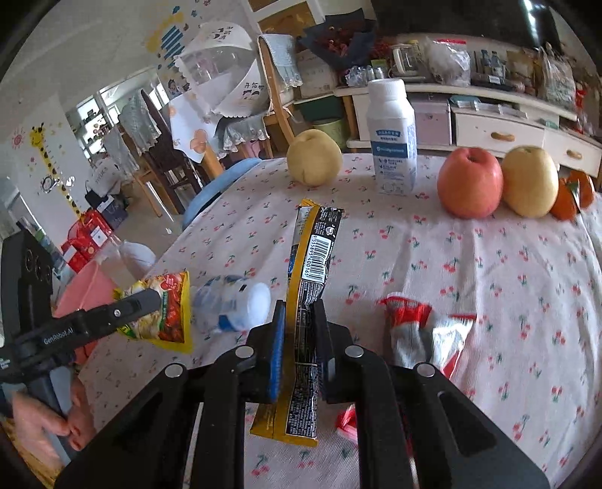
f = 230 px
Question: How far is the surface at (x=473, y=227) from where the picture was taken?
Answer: roughly 21.2 centimeters

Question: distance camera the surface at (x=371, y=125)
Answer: roughly 22.6 centimeters

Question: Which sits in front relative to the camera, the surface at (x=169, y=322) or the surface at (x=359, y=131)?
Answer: the surface at (x=169, y=322)

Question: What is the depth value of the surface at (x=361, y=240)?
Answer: roughly 25.4 centimeters

